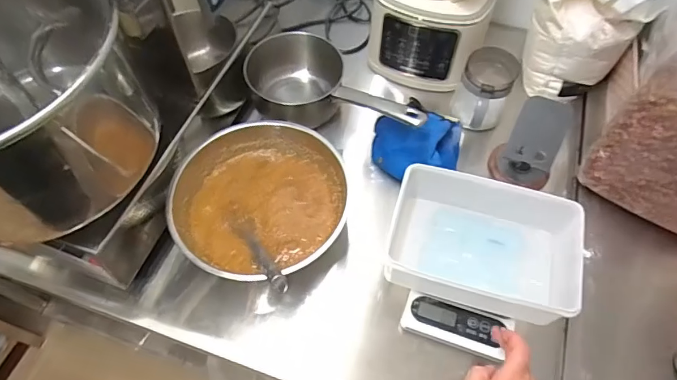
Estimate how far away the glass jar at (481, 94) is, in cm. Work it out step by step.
Opposite edges: (502, 48), (466, 129)
Actual span: about 14.0 cm
Apparent span = sqrt((502 - 466)^2 + (129 - 48)^2) = 89 px
Focal length: about 440 px
Depth = focal length * actual span / apparent span = 440 * 14.0 / 89 = 69.2 cm
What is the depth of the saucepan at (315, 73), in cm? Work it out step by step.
Opposite edges: (243, 72), (425, 114)
Actual span: about 29.3 cm
Apparent span = sqrt((425 - 243)^2 + (114 - 72)^2) = 187 px
Depth = focal length * actual span / apparent span = 440 * 29.3 / 187 = 68.9 cm
